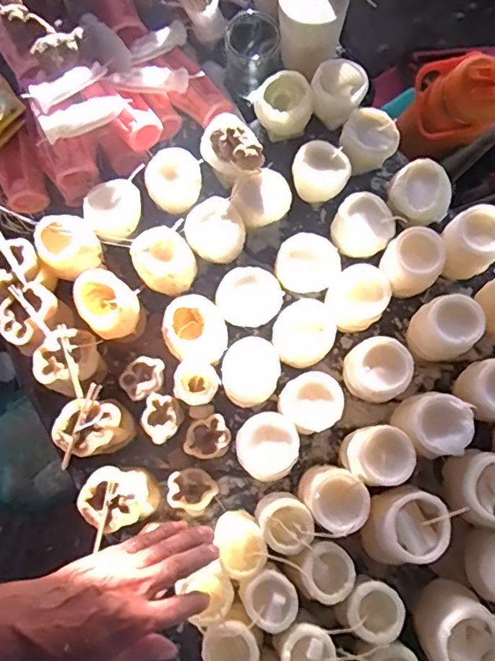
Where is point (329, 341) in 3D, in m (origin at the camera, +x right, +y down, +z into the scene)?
(0.089, 0.011, 0.585)

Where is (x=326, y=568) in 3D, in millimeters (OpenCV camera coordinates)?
(76, 226, 529)

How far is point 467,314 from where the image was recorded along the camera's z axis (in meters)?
0.559

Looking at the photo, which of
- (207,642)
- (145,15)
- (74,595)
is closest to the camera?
(74,595)

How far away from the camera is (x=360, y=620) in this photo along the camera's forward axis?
1.677ft

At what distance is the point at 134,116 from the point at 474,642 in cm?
66.6

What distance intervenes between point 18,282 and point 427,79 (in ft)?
2.493

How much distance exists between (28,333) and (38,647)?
306 mm

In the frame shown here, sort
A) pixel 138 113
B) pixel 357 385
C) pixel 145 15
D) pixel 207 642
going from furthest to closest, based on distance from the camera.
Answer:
pixel 145 15 → pixel 138 113 → pixel 357 385 → pixel 207 642

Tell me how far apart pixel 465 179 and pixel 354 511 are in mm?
728

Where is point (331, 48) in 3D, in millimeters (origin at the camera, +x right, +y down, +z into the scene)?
(113, -379, 700)

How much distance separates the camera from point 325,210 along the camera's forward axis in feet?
2.314

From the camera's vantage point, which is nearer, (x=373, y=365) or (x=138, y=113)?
(x=373, y=365)

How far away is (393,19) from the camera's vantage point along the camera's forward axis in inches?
63.95

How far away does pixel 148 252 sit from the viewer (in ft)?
2.012

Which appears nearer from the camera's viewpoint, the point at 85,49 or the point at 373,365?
the point at 373,365

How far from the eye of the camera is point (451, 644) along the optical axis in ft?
1.718

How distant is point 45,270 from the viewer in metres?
0.632

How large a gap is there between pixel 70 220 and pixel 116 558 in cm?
37.1

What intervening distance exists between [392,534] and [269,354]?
0.701ft

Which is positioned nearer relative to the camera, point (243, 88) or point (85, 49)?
point (85, 49)

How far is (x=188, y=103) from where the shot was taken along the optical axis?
716mm

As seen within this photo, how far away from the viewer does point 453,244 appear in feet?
1.915
